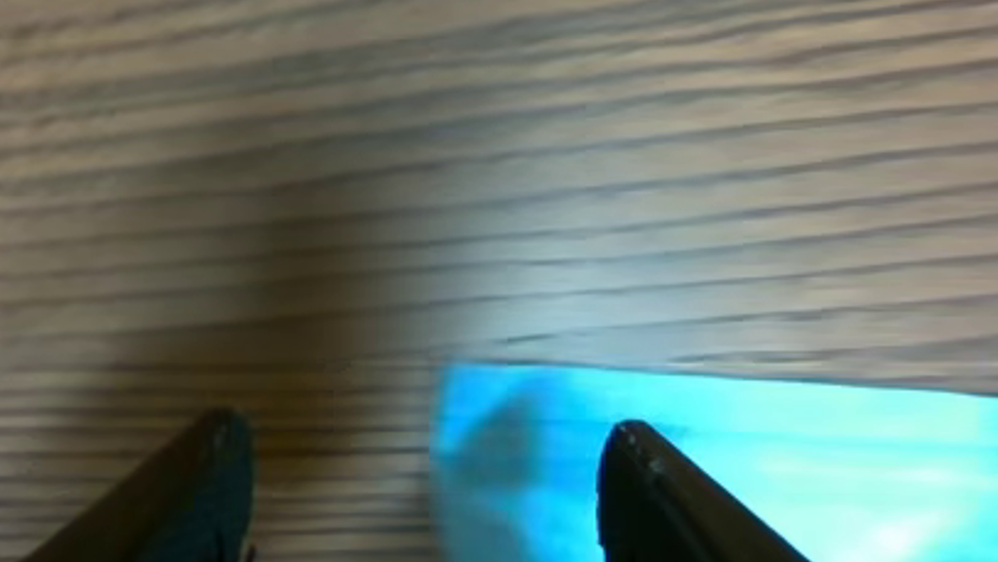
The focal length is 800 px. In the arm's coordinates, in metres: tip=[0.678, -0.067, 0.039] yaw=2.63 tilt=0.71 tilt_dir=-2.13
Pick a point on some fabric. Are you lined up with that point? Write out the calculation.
Fabric: at (986, 501)
Spot straight below the gripper: (414, 430)
Gap right in the image ≈ 0.095 m
Gap up in the image ≈ -0.010 m
Image right, in the arm's axes = (cos(yaw), sin(yaw)) = (cos(2.63), sin(2.63)) = (-0.872, 0.490)
Image up, in the arm's axes = (-sin(yaw), cos(yaw)) = (-0.490, -0.872)
Move = gap right · image right + gap up · image up = 0.095 · (-0.872, 0.490) + (-0.010) · (-0.490, -0.872) = (-0.078, 0.055) m
Goal = tip + move = (0.678, -0.067) + (-0.078, 0.055) = (0.600, -0.012) m
Distance to move = √((-0.078)² + 0.055²) = 0.095 m
Lined up (within 0.02 m)? 0.095 ≥ 0.02, so no
